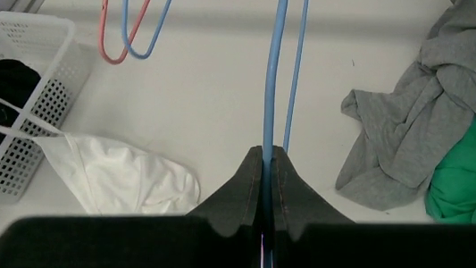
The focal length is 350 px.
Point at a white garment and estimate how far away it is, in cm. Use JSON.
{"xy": [114, 178], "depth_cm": 55.4}
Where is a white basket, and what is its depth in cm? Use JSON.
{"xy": [33, 39], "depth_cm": 67.6}
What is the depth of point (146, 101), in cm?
62.4
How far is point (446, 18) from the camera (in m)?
0.523
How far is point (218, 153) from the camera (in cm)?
54.8
